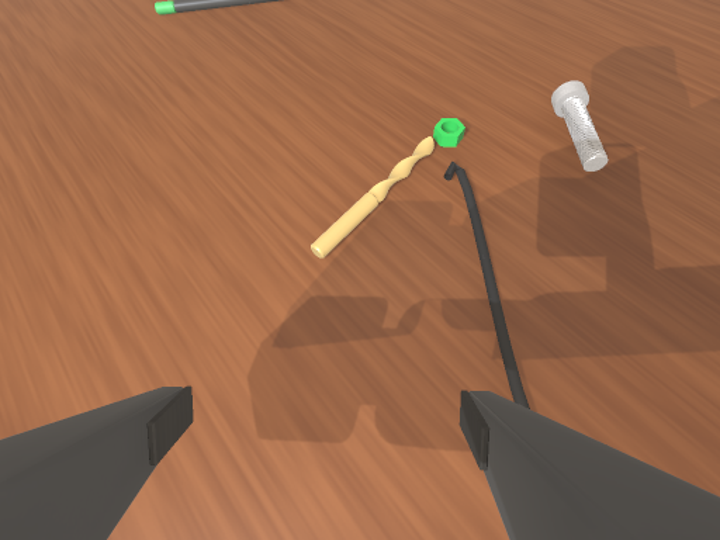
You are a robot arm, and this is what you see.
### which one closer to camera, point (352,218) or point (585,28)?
point (352,218)

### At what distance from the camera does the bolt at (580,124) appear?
18.2 centimeters

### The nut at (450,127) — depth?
19.7 centimeters

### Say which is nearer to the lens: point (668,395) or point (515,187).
point (668,395)

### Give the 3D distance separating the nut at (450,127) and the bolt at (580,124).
5.8 centimeters

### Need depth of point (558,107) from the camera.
19.6 centimeters

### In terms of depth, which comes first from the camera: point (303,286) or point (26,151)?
point (303,286)

